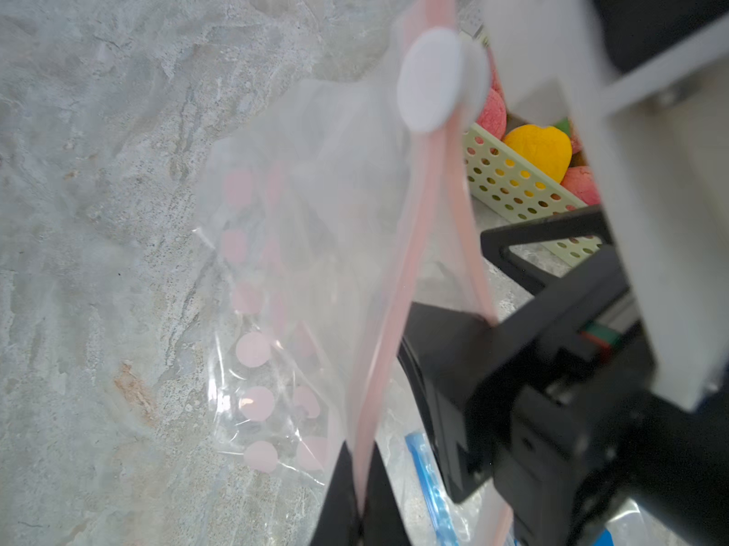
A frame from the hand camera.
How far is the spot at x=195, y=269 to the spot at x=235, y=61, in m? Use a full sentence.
The direct distance between the spot at x=195, y=269 and the spot at x=235, y=61 works out to 0.209 meters.

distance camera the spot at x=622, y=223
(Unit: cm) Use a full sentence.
The distance between the lens and the spot at x=622, y=223 is 5.8 centimeters.

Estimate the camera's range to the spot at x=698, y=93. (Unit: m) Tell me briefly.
The spot at x=698, y=93 sits 0.052 meters from the camera.

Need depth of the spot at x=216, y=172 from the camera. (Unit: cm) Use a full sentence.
From the viewpoint of this photo, the spot at x=216, y=172 is 29.7 centimeters away.

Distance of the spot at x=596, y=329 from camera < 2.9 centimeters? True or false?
False.

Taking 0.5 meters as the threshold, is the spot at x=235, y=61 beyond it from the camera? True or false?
False.

